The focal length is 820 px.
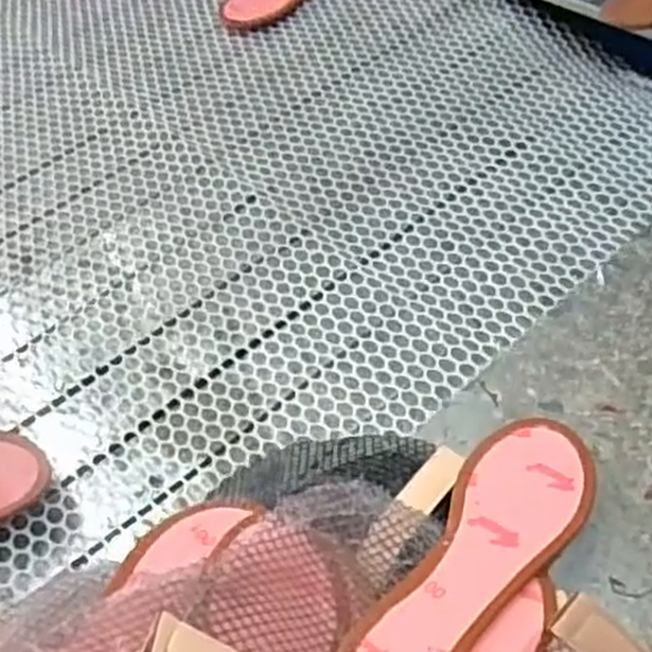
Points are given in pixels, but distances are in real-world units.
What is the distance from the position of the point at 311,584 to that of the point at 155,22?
784mm

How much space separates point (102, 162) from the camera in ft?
2.795

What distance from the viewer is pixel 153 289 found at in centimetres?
73.6

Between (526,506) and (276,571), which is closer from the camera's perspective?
(276,571)

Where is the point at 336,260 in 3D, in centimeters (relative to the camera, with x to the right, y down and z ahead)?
(1.0, -5.8, 72.7)

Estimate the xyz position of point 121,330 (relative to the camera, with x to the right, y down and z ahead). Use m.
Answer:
(-0.175, 0.004, 0.711)

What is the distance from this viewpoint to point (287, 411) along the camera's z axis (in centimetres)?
63.7

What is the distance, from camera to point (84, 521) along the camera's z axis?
600 millimetres

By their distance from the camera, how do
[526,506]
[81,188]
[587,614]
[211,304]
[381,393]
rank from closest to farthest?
1. [587,614]
2. [526,506]
3. [381,393]
4. [211,304]
5. [81,188]

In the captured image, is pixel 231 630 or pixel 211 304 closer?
pixel 231 630

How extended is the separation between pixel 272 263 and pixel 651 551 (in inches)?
15.59

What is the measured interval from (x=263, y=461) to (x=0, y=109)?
1.877 feet

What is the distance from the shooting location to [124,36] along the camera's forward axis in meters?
1.003

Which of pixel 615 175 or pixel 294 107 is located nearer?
pixel 615 175

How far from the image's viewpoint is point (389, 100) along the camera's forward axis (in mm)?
876

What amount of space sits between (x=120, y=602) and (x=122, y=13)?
82.5 centimetres

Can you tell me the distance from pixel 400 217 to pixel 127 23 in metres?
0.484

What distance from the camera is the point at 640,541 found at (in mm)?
500

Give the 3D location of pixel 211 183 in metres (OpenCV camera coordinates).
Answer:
(-0.111, -0.138, 0.808)

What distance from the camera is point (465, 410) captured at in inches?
22.75

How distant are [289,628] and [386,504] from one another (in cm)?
10.9

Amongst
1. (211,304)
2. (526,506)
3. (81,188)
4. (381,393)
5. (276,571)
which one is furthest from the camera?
(81,188)

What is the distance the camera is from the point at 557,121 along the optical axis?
833 mm
